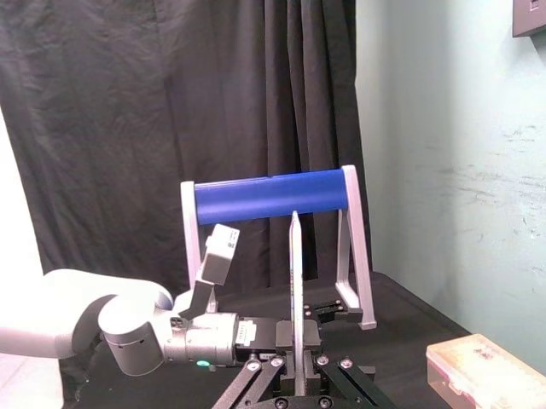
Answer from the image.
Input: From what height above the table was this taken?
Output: It's 0.333 m up.
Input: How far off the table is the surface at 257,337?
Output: Its height is 0.122 m.
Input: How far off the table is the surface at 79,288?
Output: Its height is 0.183 m.
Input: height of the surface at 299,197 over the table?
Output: It's 0.236 m up.
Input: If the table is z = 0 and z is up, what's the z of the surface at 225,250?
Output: It's 0.244 m up.
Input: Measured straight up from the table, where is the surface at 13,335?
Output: It's 0.157 m up.
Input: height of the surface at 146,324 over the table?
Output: Its height is 0.157 m.
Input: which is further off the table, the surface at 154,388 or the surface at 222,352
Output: The surface at 222,352 is higher.
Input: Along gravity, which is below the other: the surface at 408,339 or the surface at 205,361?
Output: The surface at 408,339 is lower.
